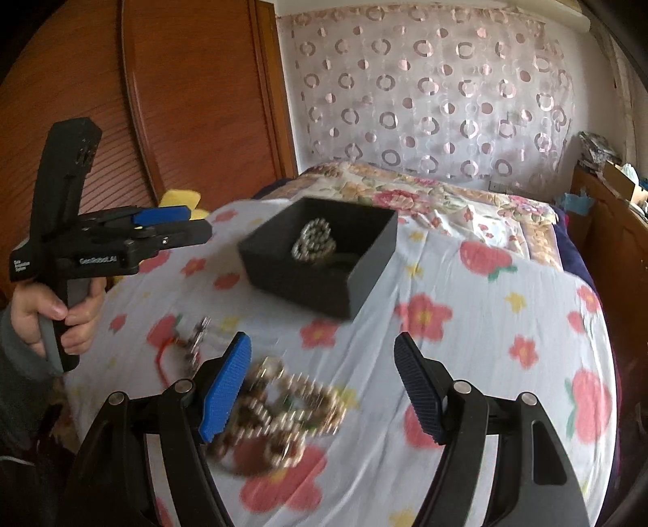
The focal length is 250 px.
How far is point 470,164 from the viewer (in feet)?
5.062

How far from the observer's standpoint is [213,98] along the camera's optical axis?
2.569 feet

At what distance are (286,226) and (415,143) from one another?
182.6cm

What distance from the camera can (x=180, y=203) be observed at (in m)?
0.607

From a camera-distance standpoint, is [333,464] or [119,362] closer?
[333,464]

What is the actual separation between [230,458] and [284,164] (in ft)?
4.615

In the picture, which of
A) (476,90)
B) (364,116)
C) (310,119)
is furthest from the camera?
(310,119)

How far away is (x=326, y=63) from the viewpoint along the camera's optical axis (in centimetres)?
150.0

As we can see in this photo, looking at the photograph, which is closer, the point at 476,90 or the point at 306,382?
the point at 306,382

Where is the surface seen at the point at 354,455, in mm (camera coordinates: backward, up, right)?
(-133, -121, 21)

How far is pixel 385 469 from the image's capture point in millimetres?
121

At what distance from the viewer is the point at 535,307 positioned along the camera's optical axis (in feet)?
0.642

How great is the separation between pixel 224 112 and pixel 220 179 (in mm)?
313

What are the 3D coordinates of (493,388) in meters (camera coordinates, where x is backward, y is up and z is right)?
(-0.148, -0.091, 0.135)

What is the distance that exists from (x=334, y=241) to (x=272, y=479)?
0.854ft

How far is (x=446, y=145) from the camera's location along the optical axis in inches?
60.99

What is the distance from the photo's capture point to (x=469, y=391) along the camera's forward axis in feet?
0.225

